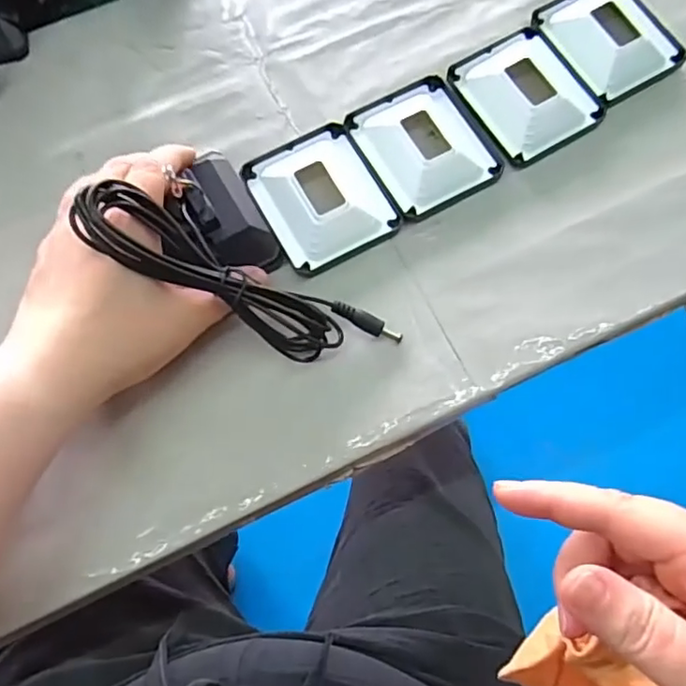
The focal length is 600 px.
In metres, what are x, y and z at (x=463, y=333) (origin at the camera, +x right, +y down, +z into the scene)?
(0.066, -0.005, 0.322)

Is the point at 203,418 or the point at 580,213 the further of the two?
the point at 580,213

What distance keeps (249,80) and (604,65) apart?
0.217 meters

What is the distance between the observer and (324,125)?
36.8 cm

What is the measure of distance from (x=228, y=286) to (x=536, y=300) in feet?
0.543

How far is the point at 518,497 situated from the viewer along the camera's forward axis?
211 millimetres

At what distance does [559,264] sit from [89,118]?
0.295 metres

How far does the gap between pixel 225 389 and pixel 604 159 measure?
0.851 feet

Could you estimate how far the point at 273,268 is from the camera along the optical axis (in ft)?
1.103

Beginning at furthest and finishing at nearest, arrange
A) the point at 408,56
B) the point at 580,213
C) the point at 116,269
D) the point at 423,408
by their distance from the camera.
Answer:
1. the point at 408,56
2. the point at 580,213
3. the point at 423,408
4. the point at 116,269

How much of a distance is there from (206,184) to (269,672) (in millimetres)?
278

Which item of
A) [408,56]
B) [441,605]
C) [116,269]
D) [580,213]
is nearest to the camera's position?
[116,269]

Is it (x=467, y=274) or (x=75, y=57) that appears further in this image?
(x=75, y=57)

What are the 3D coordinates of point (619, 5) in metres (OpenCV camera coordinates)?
(0.171, -0.207, 0.374)

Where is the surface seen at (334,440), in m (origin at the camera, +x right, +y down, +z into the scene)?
(-0.004, 0.051, 0.309)

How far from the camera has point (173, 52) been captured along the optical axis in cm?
39.8

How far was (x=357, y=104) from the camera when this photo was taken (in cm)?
37.5

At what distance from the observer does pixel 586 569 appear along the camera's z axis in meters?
0.180

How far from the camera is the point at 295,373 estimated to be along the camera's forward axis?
0.317m

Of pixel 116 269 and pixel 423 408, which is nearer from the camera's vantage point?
pixel 116 269

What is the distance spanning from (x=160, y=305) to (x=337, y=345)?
0.294 feet

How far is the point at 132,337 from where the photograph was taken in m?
0.276

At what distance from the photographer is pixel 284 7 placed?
40.6cm
